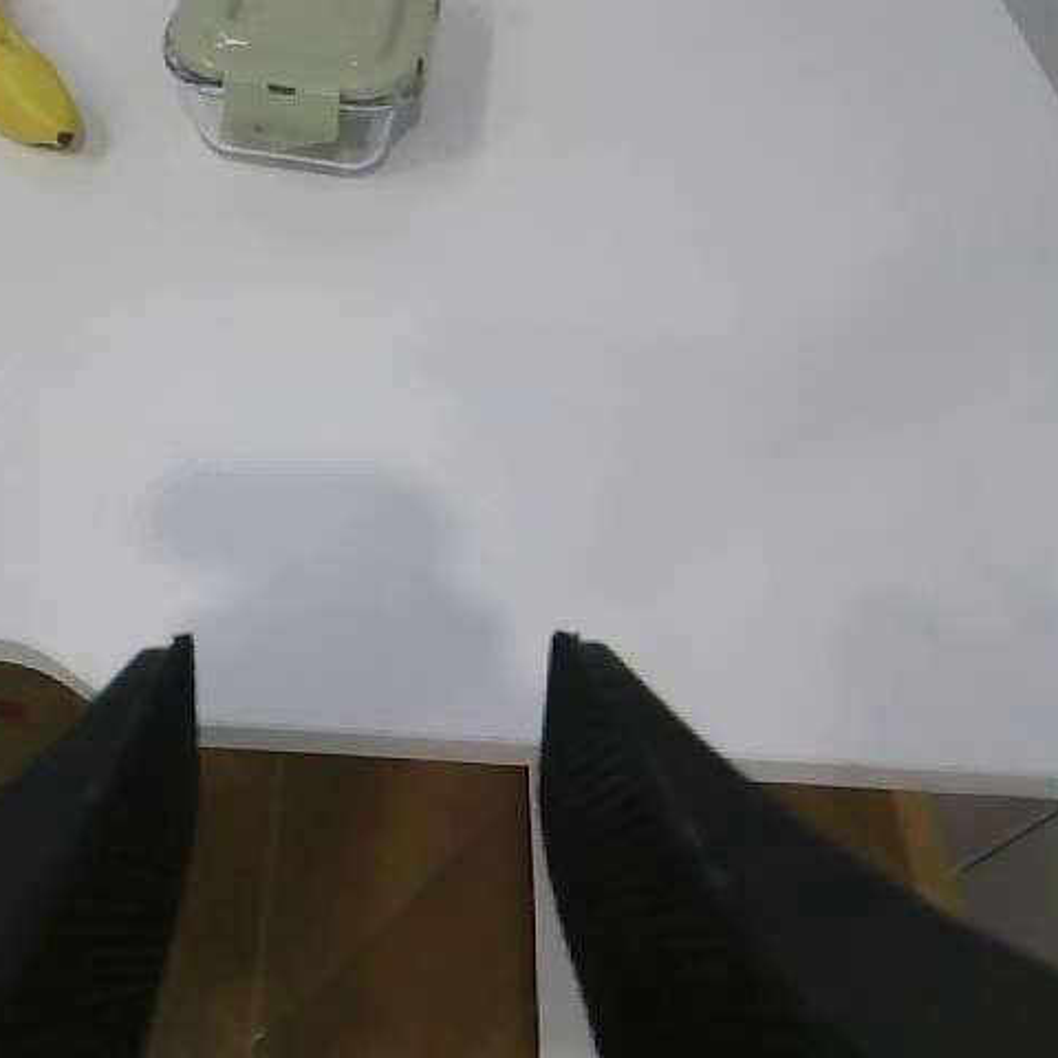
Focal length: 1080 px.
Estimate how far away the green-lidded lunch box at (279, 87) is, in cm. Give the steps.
Real size ≈ 9.7 cm
Edge pixels: (179, 87), (424, 87)
Size in the image = 424 - 179 = 245 px
Depth = focal length × real size / size in the image = 1080 × 9.7 / 245 = 42.8 cm
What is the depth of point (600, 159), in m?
0.486
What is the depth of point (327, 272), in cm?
43.2
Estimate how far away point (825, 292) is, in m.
0.444
